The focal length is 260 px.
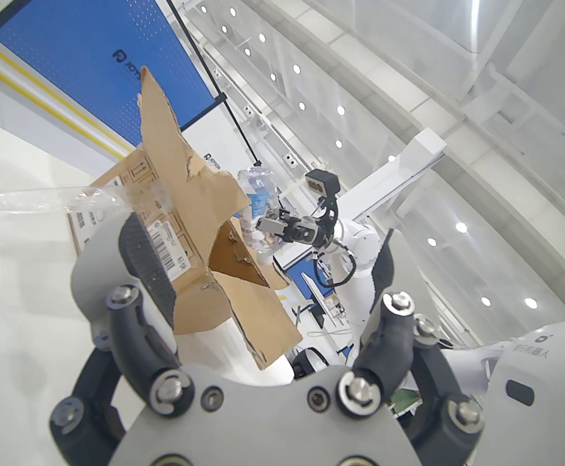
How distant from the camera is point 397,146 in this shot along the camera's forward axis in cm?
545.6

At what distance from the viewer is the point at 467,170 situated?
15.078ft

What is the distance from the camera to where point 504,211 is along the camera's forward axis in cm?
470.3

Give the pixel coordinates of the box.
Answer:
[196,196]

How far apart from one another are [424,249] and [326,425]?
7.644m

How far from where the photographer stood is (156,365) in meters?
0.068

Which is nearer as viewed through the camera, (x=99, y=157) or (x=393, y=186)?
(x=99, y=157)

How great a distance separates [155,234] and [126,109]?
2367 millimetres

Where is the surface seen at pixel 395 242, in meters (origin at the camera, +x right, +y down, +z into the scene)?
(0.050, 0.004, 0.115)

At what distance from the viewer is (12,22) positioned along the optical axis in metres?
1.197

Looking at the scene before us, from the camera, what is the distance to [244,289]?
36.4 cm

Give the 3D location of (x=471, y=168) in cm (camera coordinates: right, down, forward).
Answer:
(333.1, -114.2, 449.6)

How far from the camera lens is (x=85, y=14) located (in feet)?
4.514

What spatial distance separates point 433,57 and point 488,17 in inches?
42.38

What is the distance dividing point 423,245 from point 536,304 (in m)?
2.497

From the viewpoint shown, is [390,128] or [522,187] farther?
[390,128]

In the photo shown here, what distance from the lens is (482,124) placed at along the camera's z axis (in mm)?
4412
